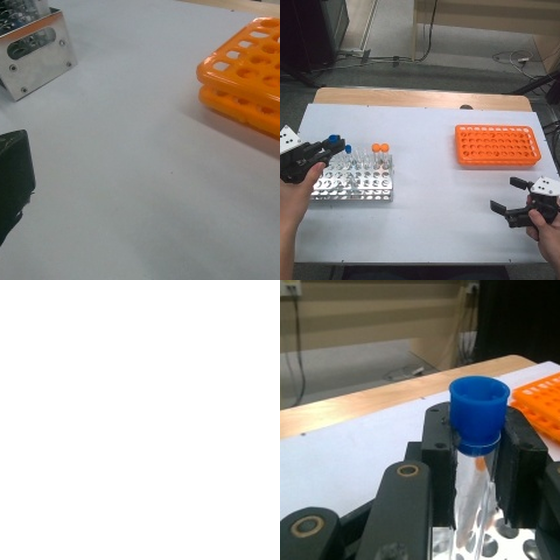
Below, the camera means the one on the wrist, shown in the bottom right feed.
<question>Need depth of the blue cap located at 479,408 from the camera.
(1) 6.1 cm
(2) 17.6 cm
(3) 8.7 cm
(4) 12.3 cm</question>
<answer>(3)</answer>
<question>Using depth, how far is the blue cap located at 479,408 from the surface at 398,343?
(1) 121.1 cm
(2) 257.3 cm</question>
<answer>(2)</answer>
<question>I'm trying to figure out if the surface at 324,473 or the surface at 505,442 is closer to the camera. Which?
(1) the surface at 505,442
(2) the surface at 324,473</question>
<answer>(1)</answer>
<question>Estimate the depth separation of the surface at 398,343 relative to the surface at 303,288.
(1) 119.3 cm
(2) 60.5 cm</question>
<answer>(1)</answer>
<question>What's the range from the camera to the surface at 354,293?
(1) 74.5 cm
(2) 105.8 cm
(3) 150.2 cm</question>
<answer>(3)</answer>
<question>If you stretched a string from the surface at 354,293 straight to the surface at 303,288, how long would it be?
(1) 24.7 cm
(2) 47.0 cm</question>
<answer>(1)</answer>
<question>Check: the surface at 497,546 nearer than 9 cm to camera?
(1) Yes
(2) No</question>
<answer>(2)</answer>
